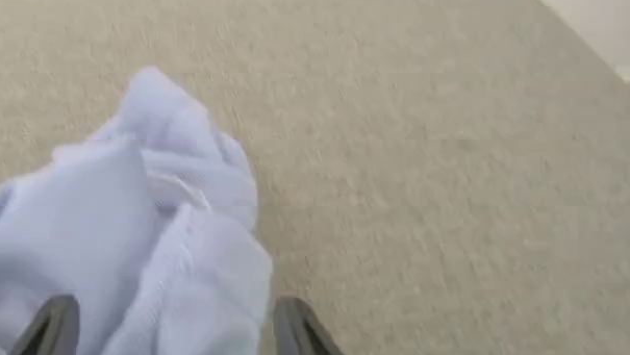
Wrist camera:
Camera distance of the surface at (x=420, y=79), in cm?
32.4 cm
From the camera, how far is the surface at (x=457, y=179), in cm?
27.3 cm
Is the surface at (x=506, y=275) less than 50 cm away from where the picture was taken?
yes
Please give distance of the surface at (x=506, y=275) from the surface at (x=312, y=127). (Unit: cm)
11.3 cm
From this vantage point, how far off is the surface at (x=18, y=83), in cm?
27.4 cm
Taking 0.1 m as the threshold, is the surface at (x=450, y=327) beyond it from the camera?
yes
